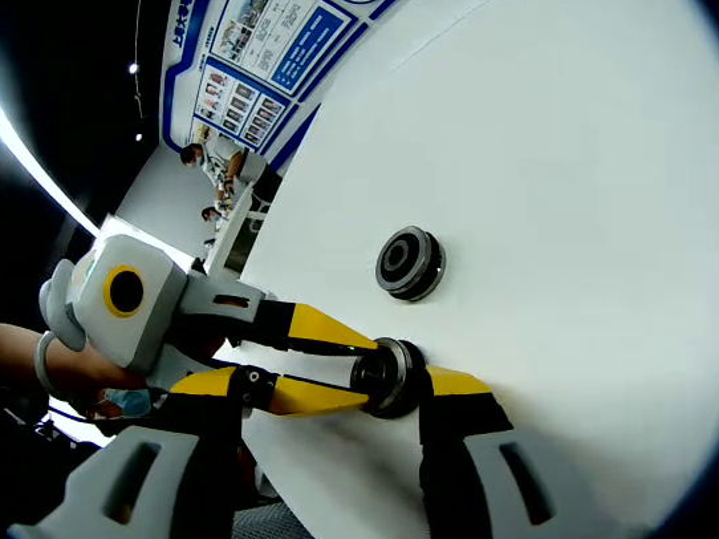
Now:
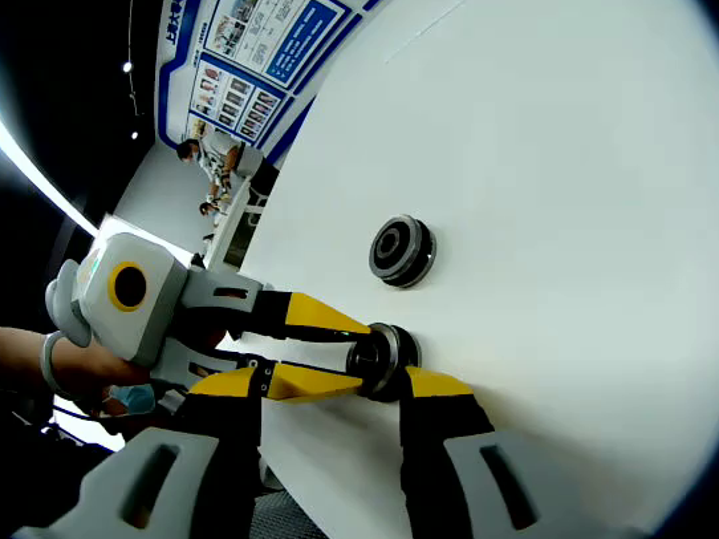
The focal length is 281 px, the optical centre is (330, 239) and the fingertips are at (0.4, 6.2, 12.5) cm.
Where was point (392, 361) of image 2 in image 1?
[400, 377]
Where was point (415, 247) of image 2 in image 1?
[425, 260]
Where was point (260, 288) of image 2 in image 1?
[262, 297]
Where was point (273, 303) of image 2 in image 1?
[276, 314]
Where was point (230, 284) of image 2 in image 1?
[230, 292]
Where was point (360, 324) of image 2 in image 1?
[365, 339]
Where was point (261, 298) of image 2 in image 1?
[264, 307]
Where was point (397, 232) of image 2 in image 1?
[405, 245]
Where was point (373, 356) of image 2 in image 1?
[380, 372]
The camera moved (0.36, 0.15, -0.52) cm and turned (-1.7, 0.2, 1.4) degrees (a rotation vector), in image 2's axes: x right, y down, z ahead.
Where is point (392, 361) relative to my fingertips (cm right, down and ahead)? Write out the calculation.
Match in image 1: (400, 377)
Lens distortion: too large to triangulate
Depth by eye: about 12.5 cm
Right of the camera: about 3.0 cm
Down from the camera: about 5.9 cm
Offset = (right, down, depth) - fingertips = (3.0, 5.9, 12.5) - (0.4, 6.2, 12.5) = (2.6, -0.3, 0.0) cm
Between the fingers? maybe
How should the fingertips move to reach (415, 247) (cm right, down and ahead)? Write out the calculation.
Match in image 1: (425, 260)
Lens distortion: small
Corrected for the turn = (425, 260) rotated by (1.7, -0.2, -1.4) degrees = (424, 249)
Shift in x = 424 - 415 = 9 px, too small to triangulate
Depth by eye: about 15.0 cm
Right of the camera: about 4.7 cm
Down from the camera: about 0.5 cm
Offset = (right, down, depth) - fingertips = (4.7, 0.5, 15.0) - (0.4, 6.2, 12.5) = (4.3, -5.7, 2.5) cm
Between the fingers? no
